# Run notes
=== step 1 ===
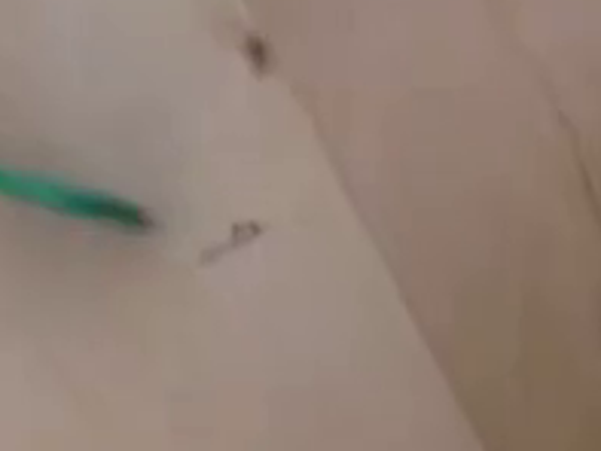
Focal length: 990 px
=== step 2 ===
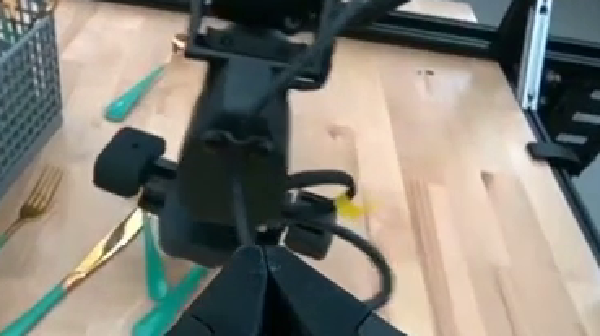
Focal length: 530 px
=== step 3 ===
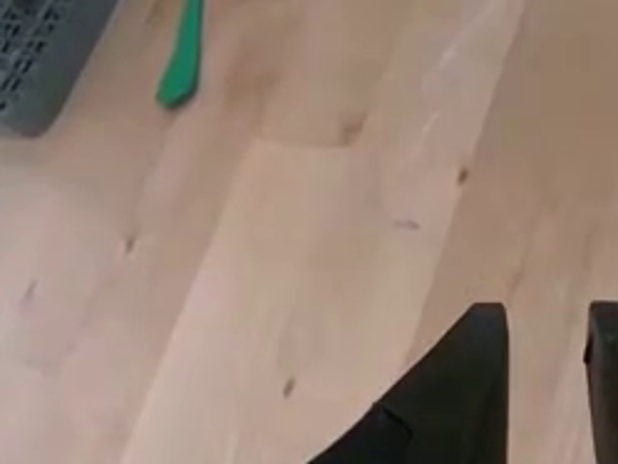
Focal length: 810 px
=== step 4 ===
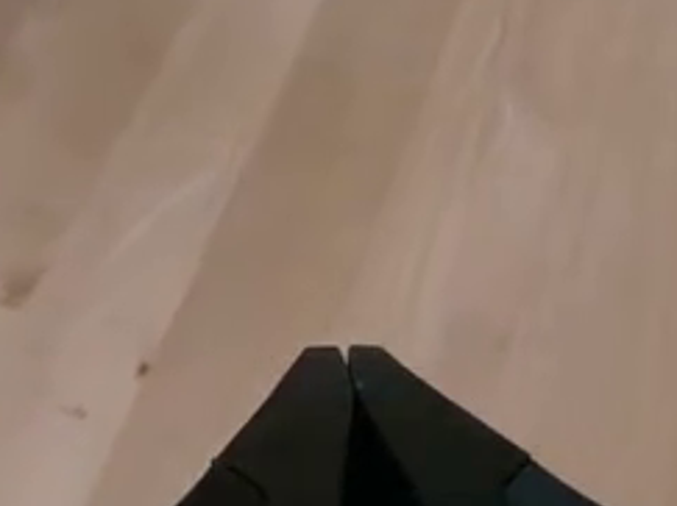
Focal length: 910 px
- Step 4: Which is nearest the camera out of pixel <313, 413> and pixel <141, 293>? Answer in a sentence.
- The closer one is pixel <313, 413>.
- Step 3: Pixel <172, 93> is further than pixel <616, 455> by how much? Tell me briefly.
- 26.0 cm more distance.
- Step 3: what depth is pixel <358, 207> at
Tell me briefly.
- 26.5 cm from the camera.
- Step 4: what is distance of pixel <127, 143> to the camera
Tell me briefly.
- Maybe 29.5 cm.
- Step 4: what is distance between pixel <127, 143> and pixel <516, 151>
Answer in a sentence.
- It's about 12.6 cm.
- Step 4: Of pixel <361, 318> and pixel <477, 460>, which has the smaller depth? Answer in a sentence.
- Pixel <477, 460> is nearer the lens.
